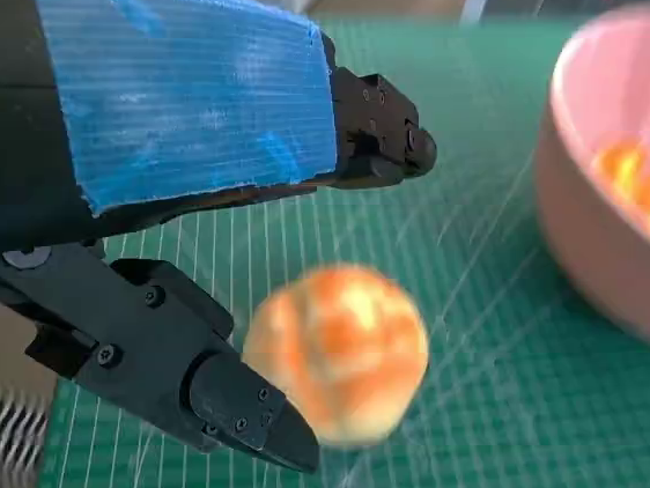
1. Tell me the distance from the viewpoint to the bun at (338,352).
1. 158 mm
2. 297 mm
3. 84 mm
1
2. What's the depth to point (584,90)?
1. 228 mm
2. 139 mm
1
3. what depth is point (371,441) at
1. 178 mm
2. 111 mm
1
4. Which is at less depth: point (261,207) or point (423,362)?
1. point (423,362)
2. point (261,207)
1
